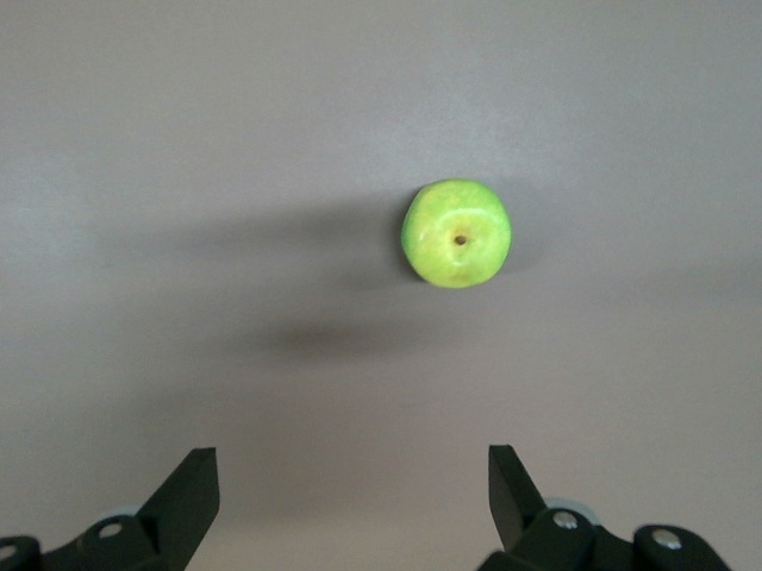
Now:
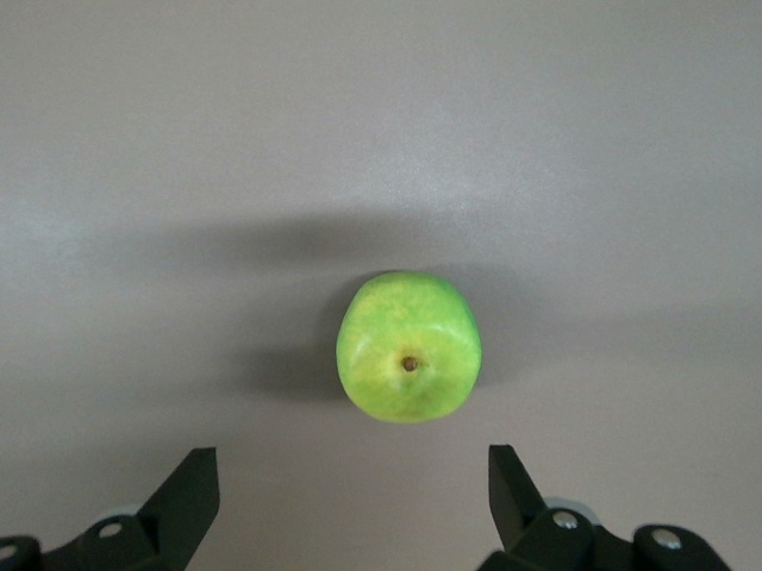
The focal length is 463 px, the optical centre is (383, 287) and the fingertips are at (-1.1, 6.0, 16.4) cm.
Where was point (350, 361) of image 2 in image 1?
[418, 237]
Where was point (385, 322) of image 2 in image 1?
[444, 208]
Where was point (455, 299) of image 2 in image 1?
[492, 193]
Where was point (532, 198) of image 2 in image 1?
[546, 124]
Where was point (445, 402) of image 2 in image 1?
[487, 267]
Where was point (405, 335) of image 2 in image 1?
[458, 217]
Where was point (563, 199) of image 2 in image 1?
[571, 124]
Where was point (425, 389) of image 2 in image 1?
[472, 257]
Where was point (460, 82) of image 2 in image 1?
[490, 33]
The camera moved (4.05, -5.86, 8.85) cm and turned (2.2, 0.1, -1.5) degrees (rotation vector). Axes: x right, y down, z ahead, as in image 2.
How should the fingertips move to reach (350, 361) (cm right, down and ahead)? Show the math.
Same point in image 1: (418, 237)
Lens distortion: small
Corrected for the turn = (418, 237) rotated by (-2.2, -0.1, 1.5) degrees = (418, 256)
Parallax in y = 256 − 361 = -105 px
Pixels from centre = 256 − 287 = -31 px
Depth = (focal length × move down − pixels from centre × move ahead) ÷ parallax = (463 × (-5.86) − (-31) × 8.85) ÷ (-105) = (-2713.18 − (-274.35)) ÷ (-105) = -2438.83 ÷ (-105) = 23.2 cm
Right of the camera = (x − centre x) × depth ÷ focal length = (350 − 383) × 23.2 ÷ 463 = -1.7 cm
Down from the camera = (y − centre y) × depth ÷ focal length = (361 − 287) × 23.2 ÷ 463 = 3.7 cm
From the fingertips = (right, down, depth) − fingertips = (-1.7, 3.7, 23.2) − (-1.1, 6.0, 16.4) = (-0.6, -2.3, 6.8) cm
Is that point where the fingertips would close? no
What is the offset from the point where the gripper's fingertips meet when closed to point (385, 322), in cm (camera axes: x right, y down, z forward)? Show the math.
Same point in image 1: (444, 208)
Lens distortion: small
Corrected for the turn = (444, 208) rotated by (-2.2, -0.1, 1.5) degrees = (445, 228)
Parallax in y = 228 − 322 = -94 px
Pixels from centre = 228 − 287 = -59 px
Depth = (focal length × move down − pixels from centre × move ahead) ÷ parallax = (463 × (-5.86) − (-59) × 8.85) ÷ (-94) = (-2713.18 − (-522.15)) ÷ (-94) = -2191.03 ÷ (-94) = 23.3 cm
Right of the camera = (x − centre x) × depth ÷ focal length = (385 − 383) × 23.3 ÷ 463 = 0.1 cm
Down from the camera = (y − centre y) × depth ÷ focal length = (322 − 287) × 23.3 ÷ 463 = 1.8 cm
From the fingertips = (right, down, depth) − fingertips = (0.1, 1.8, 23.3) − (-1.1, 6.0, 16.4) = (1.2, -4.2, 6.9) cm
Is that point where the fingertips would close? no
